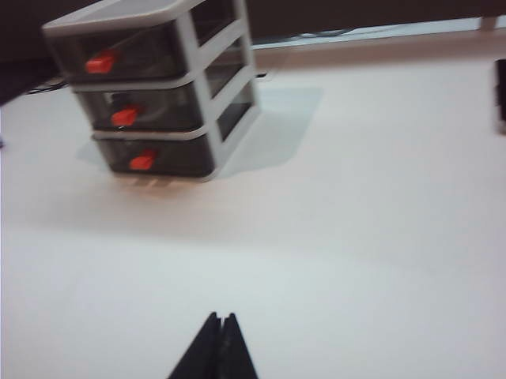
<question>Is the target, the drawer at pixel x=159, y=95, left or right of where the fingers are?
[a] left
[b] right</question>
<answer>a</answer>
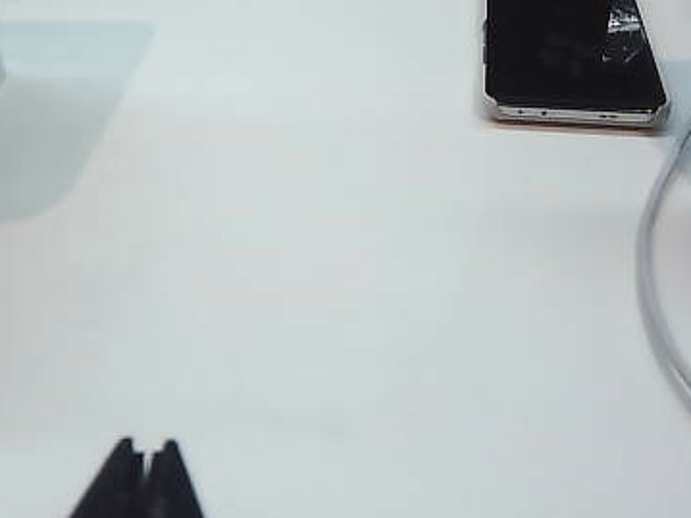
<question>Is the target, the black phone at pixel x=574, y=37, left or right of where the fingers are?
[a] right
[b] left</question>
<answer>a</answer>
